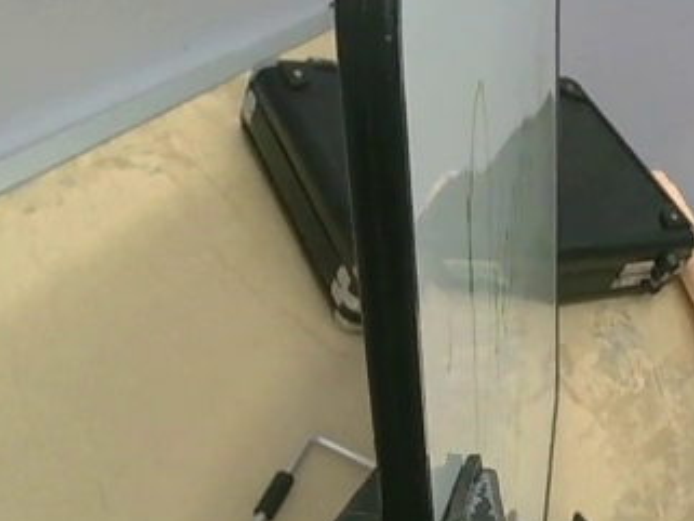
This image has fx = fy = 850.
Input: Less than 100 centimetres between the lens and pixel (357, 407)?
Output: yes
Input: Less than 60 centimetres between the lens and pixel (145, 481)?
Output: yes
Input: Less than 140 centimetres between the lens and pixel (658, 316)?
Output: yes
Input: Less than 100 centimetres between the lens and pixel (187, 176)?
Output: yes
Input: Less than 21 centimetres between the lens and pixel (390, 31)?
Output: yes
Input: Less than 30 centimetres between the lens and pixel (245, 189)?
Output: no
